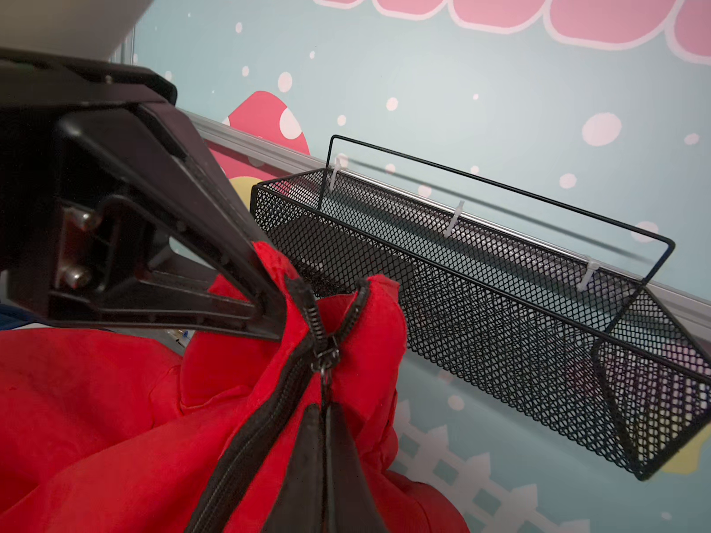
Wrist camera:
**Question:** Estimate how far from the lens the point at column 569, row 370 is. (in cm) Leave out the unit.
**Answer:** 23.2

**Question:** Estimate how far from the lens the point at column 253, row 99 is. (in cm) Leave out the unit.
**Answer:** 48.3

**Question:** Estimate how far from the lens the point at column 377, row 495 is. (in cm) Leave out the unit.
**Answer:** 13.2

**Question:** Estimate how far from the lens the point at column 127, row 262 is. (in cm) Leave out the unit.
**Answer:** 9.3

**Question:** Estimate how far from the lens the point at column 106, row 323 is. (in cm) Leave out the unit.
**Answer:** 9.3

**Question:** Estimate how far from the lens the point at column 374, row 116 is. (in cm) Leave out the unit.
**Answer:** 42.3

